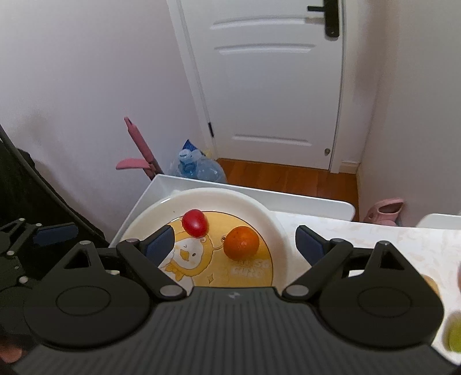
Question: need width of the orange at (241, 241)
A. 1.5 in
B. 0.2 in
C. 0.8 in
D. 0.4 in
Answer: A. 1.5 in

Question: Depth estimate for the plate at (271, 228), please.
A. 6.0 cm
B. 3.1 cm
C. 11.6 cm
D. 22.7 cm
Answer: D. 22.7 cm

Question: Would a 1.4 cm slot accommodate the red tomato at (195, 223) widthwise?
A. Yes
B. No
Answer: B. No

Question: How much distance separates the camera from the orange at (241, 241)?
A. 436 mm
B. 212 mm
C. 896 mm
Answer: B. 212 mm

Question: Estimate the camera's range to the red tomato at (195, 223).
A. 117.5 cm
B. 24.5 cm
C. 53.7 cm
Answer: B. 24.5 cm

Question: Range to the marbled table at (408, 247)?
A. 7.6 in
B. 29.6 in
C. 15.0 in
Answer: A. 7.6 in

